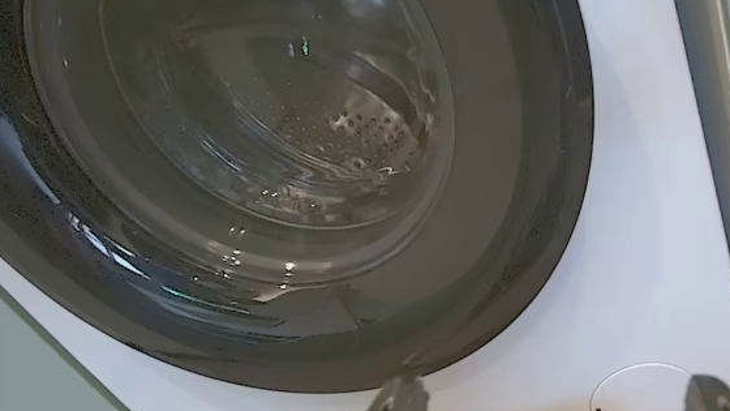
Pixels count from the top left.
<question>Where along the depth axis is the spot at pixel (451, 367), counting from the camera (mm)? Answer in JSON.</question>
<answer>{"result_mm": 601}</answer>
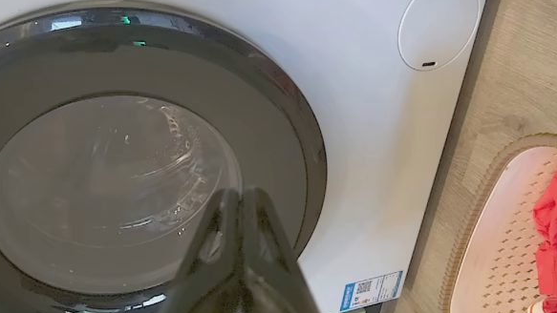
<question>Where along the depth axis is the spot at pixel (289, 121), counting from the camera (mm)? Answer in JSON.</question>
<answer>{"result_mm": 522}</answer>
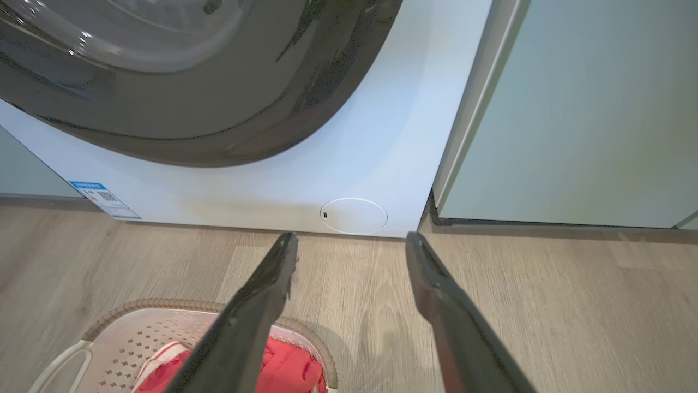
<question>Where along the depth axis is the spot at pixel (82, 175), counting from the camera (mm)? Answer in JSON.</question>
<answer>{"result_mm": 419}</answer>
